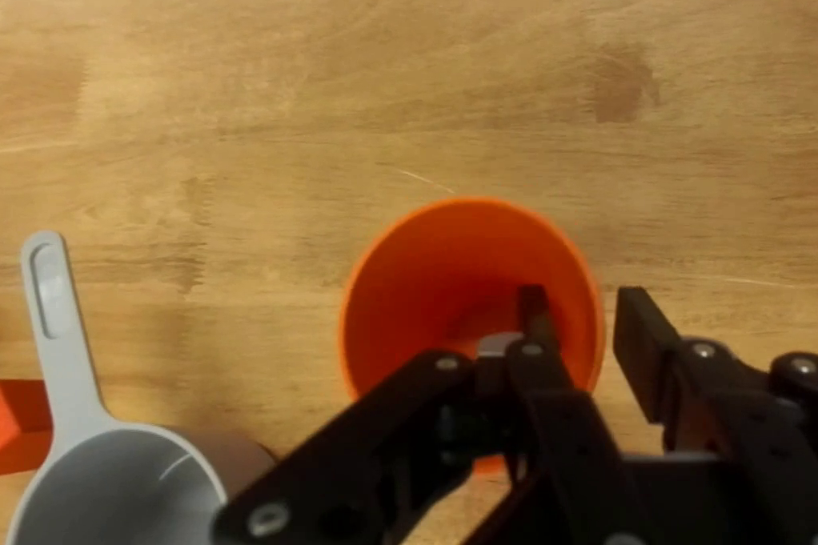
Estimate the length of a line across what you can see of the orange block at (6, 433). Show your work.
True size: about 4.1 cm
Opposite edges: (6, 380), (6, 473)
Size in pixels = 473 - 380 = 93 px
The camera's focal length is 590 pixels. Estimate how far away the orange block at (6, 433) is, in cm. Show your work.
Distance from the camera = focal length * true size / size in pixels = 590 * 4.1 / 93 = 26.0 cm
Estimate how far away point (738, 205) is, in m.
0.246
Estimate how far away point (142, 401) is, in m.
0.270
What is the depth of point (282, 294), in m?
0.270
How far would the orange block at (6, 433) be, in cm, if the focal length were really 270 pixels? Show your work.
Distance from the camera = focal length * true size / size in pixels = 270 * 4.1 / 93 = 11.9 cm
